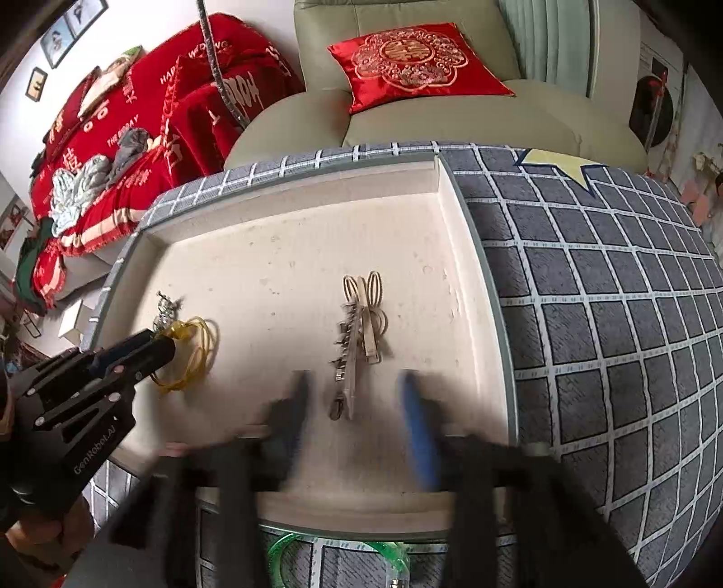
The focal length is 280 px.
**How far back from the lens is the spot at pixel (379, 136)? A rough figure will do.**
43 centimeters

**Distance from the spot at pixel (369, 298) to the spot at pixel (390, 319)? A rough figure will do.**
2 centimeters

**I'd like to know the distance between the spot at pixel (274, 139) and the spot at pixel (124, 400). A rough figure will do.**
51 centimeters

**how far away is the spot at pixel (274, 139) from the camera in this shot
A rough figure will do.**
45 centimeters

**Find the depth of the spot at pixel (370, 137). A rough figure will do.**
44 centimeters

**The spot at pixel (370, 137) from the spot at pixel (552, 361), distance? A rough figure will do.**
47 centimeters

